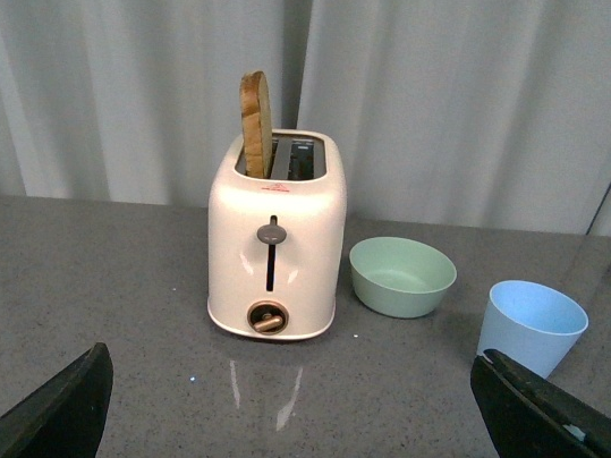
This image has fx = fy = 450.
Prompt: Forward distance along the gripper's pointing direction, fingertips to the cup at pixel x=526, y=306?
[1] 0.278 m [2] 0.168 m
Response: 1

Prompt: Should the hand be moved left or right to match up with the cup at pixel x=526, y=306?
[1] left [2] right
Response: 2

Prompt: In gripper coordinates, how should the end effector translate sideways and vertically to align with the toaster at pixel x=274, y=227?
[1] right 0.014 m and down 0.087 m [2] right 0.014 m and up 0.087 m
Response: 1

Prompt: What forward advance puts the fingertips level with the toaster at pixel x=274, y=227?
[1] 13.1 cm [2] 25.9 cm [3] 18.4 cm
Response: 2

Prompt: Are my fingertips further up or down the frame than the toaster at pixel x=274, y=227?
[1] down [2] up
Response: 1

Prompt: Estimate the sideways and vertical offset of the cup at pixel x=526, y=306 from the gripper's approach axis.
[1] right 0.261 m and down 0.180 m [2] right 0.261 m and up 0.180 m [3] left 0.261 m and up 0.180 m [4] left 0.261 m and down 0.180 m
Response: 1

